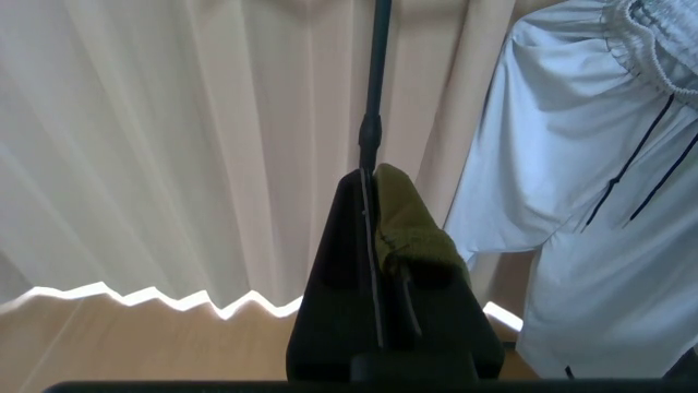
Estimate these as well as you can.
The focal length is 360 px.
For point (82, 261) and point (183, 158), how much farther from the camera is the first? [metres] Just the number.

0.304

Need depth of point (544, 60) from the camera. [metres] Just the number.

0.547

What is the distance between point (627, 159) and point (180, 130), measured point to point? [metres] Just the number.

0.810

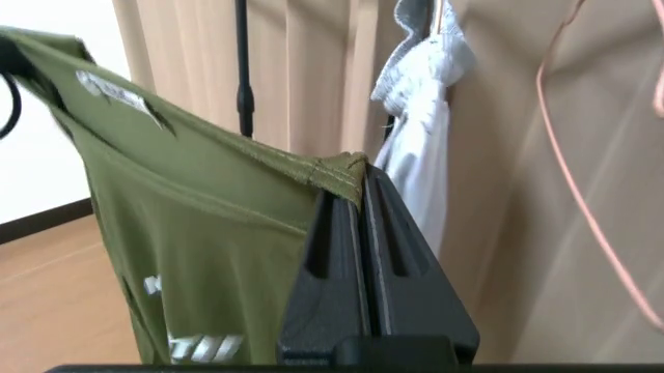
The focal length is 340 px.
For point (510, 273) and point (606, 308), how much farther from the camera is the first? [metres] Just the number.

0.100

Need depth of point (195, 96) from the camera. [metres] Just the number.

1.014

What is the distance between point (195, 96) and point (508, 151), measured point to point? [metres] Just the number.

0.878

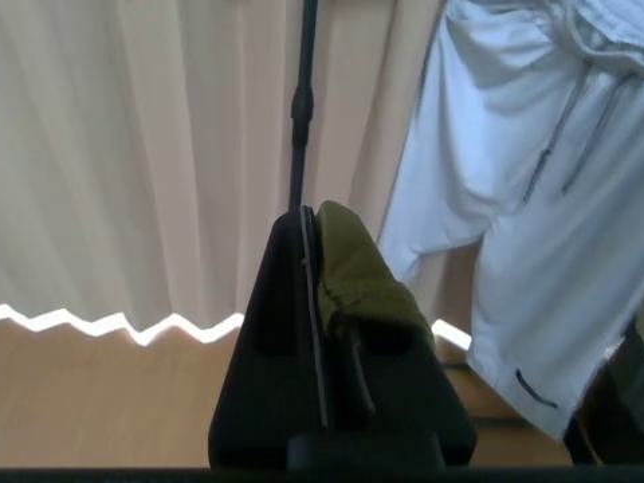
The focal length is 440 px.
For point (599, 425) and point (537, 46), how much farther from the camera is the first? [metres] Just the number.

0.471

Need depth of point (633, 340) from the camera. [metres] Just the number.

1.037

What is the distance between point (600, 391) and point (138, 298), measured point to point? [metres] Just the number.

1.218

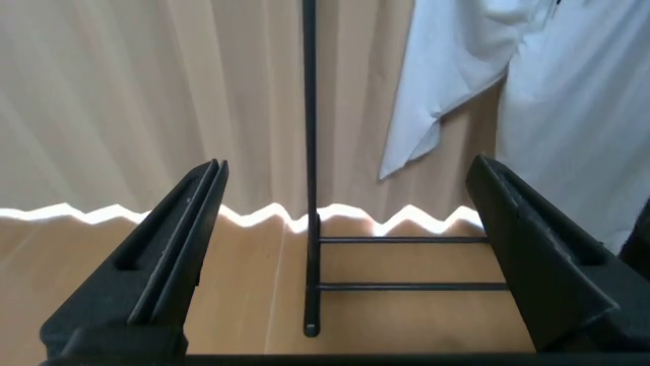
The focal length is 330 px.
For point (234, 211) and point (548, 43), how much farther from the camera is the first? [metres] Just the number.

0.544

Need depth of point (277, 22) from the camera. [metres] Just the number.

0.721

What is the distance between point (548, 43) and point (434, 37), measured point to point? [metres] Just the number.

0.209

